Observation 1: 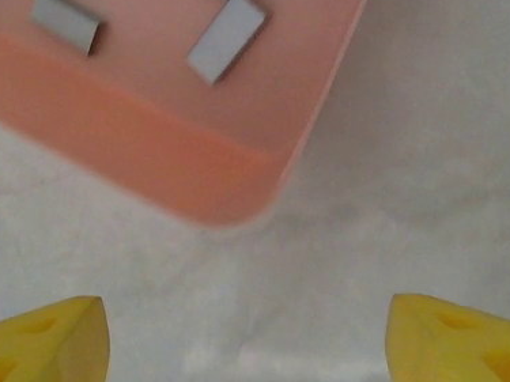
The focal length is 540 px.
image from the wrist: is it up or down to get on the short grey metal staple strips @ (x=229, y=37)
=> It has to go up to point at the short grey metal staple strips @ (x=229, y=37).
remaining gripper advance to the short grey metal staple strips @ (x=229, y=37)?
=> Something like 85 millimetres.
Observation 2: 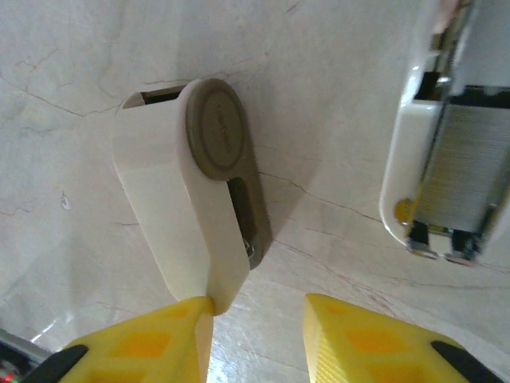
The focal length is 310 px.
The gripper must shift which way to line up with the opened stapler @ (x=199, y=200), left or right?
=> The answer is left.
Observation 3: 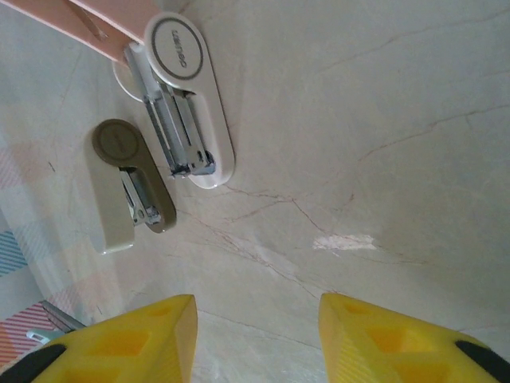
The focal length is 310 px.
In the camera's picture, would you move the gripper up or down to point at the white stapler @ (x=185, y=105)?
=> Nudge it up.
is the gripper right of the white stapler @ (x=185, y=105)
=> yes
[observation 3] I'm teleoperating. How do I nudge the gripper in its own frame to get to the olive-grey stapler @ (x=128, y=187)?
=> It needs 67 millimetres to the left, 1 millimetre up and 82 millimetres forward.
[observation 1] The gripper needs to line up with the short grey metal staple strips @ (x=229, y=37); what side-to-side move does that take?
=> Roughly 4 millimetres to the left for the short grey metal staple strips @ (x=229, y=37).
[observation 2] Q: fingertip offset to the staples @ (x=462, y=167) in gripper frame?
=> 38 millimetres to the right, 51 millimetres up and 13 millimetres back in the hand's frame.
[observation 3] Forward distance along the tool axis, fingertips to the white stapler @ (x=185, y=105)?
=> 51 millimetres more.
